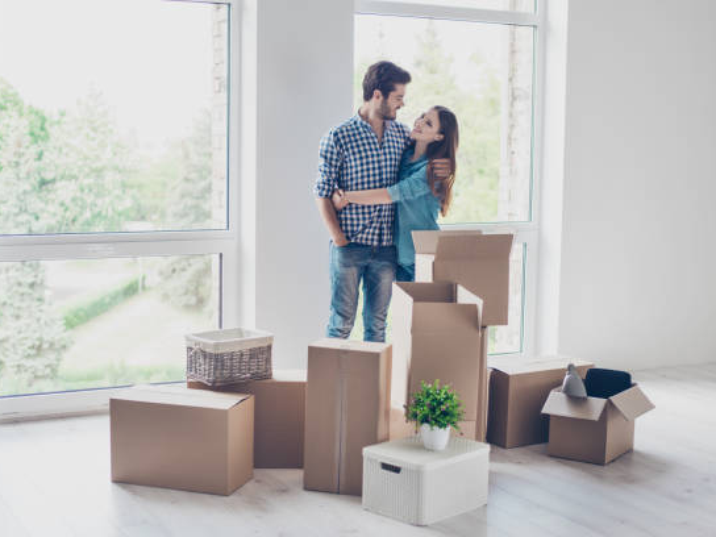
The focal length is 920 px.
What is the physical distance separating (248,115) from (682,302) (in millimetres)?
2698

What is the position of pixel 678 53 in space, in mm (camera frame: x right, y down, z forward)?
(1735, -1165, 4999)

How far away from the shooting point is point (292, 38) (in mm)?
4132

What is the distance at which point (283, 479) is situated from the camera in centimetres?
326

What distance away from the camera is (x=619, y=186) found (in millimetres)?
4951

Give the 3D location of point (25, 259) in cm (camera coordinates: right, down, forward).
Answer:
(-141, -4, 388)

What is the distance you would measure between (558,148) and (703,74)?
100 centimetres

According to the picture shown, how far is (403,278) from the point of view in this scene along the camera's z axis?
13.0 feet

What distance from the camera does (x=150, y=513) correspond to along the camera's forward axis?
2907 mm

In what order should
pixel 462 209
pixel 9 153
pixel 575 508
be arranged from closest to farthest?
pixel 575 508 < pixel 9 153 < pixel 462 209

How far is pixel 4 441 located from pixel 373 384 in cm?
160

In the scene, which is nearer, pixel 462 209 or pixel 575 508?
pixel 575 508

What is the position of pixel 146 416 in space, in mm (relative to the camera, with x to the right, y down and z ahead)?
(-719, 504, 3111)

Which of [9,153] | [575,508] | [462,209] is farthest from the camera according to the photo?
[462,209]

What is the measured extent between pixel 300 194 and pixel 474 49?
4.23 ft

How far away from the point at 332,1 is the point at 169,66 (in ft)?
2.62

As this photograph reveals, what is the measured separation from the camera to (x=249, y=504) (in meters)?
3.01

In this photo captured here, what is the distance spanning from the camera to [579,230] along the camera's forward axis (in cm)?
488

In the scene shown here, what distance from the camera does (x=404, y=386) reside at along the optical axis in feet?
10.8

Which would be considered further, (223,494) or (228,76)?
(228,76)

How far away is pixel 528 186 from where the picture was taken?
4.97 m

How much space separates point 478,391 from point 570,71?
2033 mm

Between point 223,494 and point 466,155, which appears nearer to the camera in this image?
point 223,494
